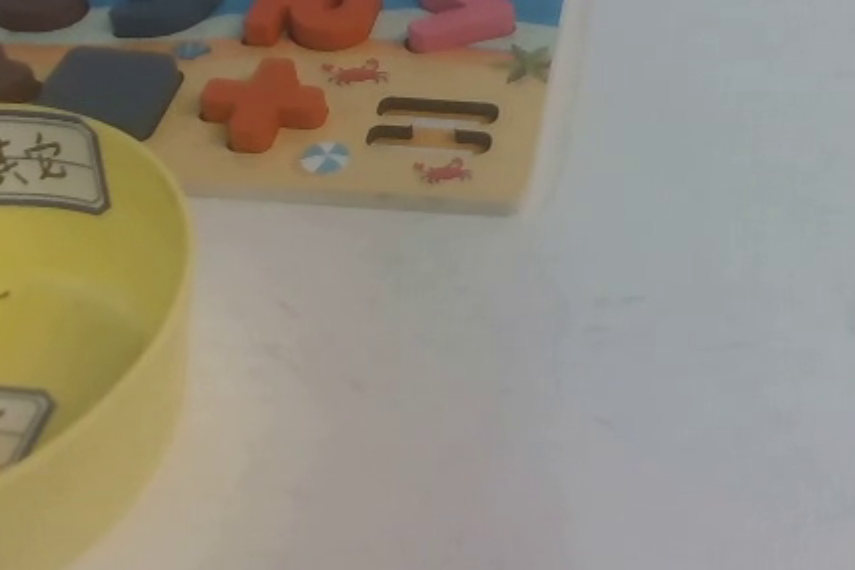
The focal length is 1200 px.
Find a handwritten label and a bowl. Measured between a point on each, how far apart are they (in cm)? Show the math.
Handwritten label: at (30, 158), depth: about 27.8 cm
Bowl: at (70, 218), depth: about 28.3 cm
Difference across the image: about 1.5 cm
Depth difference = 28.3 - 27.8 = 0.5 cm
Straight-line distance = sqrt(difference across the image^2 + depth difference^2) = sqrt(1.5^2 + 0.5^2) = 1.6 cm
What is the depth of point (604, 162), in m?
0.34
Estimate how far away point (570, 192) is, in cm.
33.1
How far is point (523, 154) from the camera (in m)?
0.34
